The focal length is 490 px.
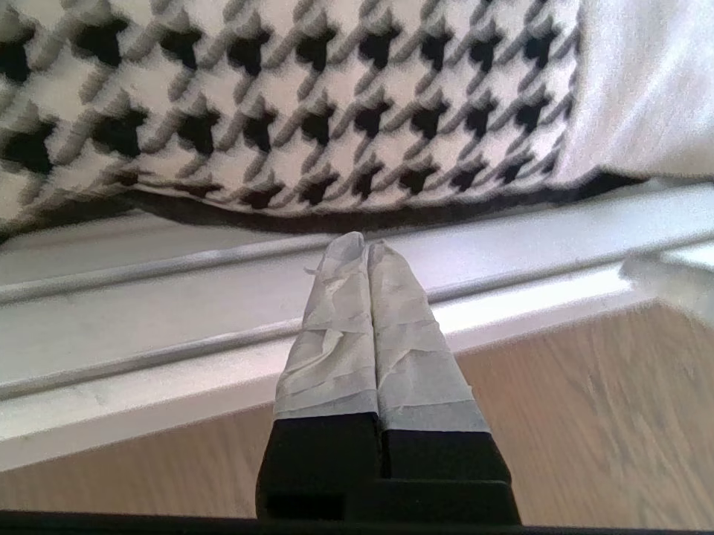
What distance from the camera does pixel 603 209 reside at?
33.6 centimetres

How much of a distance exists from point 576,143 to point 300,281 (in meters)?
0.137

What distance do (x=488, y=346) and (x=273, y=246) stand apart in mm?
188

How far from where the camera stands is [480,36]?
6.27 inches

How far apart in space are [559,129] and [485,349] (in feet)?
0.642

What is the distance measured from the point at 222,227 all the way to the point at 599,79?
171 millimetres

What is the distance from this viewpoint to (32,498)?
0.237 metres

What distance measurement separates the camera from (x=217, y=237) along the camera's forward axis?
23.4cm

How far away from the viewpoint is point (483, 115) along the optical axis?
179 mm

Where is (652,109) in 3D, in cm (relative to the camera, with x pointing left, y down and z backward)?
(-11.4, -6.1, -19.7)

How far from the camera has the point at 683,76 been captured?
7.56 inches

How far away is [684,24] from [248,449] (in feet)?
0.937

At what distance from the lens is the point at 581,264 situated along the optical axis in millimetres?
320

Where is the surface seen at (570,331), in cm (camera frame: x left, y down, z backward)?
(-16.3, 4.9, -38.4)

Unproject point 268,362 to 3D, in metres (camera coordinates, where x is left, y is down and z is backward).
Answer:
(0.044, 0.047, -0.234)

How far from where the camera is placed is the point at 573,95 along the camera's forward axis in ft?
0.605

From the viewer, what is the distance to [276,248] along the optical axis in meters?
0.245

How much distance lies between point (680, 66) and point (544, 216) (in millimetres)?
132
